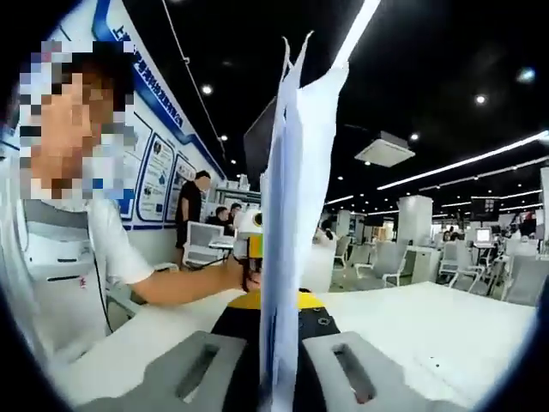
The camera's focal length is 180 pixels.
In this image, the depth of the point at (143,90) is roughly 124.6 centimetres.
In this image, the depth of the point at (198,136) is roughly 325.5 centimetres.
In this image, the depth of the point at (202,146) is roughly 353.6 centimetres.
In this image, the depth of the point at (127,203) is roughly 146.1 centimetres.
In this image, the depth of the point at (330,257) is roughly 202.9 centimetres.
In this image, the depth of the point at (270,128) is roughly 83.7 centimetres.
